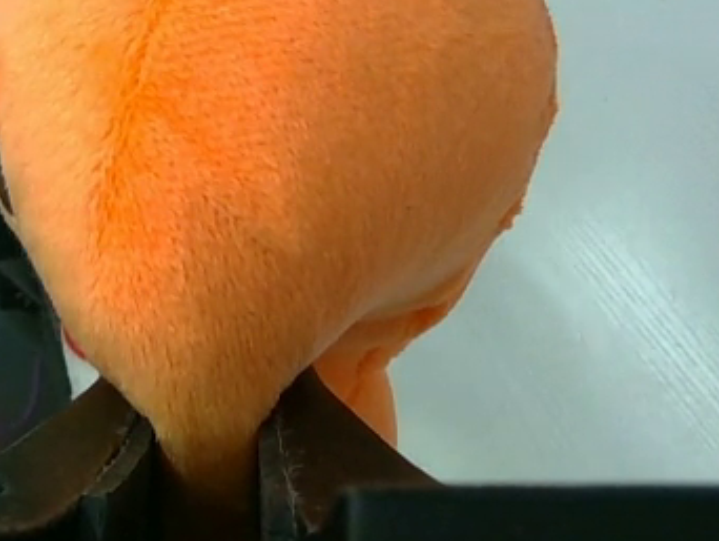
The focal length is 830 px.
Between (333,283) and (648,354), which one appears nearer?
(333,283)

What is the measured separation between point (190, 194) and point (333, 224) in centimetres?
1.6

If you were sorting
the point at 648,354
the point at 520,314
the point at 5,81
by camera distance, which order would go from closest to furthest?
the point at 5,81 < the point at 648,354 < the point at 520,314

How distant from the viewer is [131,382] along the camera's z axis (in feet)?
0.294

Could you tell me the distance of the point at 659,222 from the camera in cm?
56.1

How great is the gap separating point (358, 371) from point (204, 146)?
2.11 inches

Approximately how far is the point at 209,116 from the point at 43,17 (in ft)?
0.080

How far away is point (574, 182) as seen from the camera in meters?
0.598

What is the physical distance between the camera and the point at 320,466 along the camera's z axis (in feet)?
0.261

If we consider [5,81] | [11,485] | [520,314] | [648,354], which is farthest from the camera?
[520,314]

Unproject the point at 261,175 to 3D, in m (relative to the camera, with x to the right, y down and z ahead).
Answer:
(-0.011, -0.010, 0.089)

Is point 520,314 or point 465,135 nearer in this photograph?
point 465,135

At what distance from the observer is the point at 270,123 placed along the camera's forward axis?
3.52 inches

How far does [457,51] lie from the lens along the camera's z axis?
10.2cm

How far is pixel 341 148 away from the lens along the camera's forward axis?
93mm

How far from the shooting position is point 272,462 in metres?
0.082

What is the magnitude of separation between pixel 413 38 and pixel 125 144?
1.42 inches

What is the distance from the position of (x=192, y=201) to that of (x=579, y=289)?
0.506 meters

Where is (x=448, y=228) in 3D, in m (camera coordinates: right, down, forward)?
(0.011, -0.005, 0.108)

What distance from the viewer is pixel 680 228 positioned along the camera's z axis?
1.814ft

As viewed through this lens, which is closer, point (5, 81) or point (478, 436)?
point (5, 81)

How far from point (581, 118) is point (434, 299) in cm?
52.5

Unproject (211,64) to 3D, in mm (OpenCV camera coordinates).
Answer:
(-16, -23, 89)
